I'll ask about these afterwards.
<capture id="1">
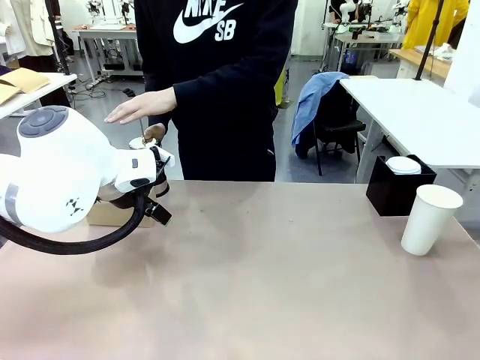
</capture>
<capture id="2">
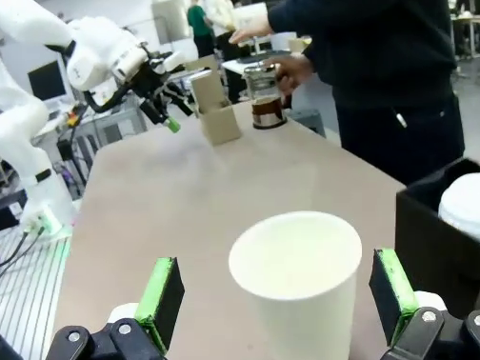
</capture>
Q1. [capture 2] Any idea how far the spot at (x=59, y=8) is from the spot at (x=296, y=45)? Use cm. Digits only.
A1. 552.6

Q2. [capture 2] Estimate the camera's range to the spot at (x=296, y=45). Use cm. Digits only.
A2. 206.8

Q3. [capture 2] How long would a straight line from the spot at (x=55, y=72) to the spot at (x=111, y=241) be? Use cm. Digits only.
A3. 289.0

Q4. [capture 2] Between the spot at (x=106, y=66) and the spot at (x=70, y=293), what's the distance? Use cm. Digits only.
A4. 51.0

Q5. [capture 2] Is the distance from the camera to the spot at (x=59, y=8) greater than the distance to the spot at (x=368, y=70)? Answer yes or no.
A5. Yes.

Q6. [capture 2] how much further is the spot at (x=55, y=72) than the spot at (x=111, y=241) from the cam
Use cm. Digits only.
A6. 221.4

